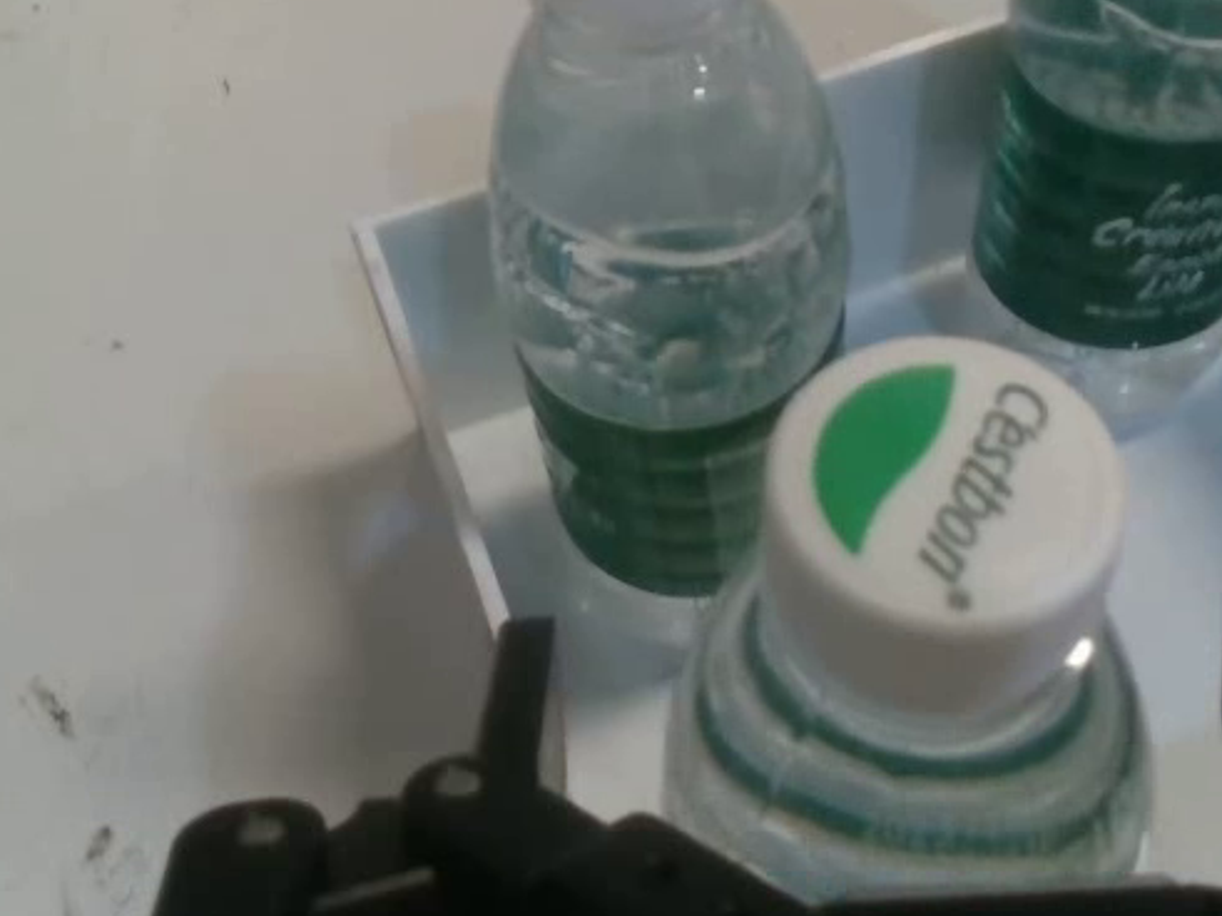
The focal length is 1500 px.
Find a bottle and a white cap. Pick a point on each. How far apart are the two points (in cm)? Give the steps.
Bottle: pixel (909, 710), depth ≈ 14.0 cm
White cap: pixel (946, 491), depth ≈ 13.2 cm
Offset across the image ≈ 2.1 cm
Depth offset = 14.0 - 13.2 = 0.8 cm
Straight-line distance = sqrt(offset across the image^2 + depth offset^2) = sqrt(2.1^2 + 0.8^2) = 2.2 cm
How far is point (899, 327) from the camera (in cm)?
37.7
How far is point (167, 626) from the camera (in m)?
0.346
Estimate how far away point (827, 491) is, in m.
0.134
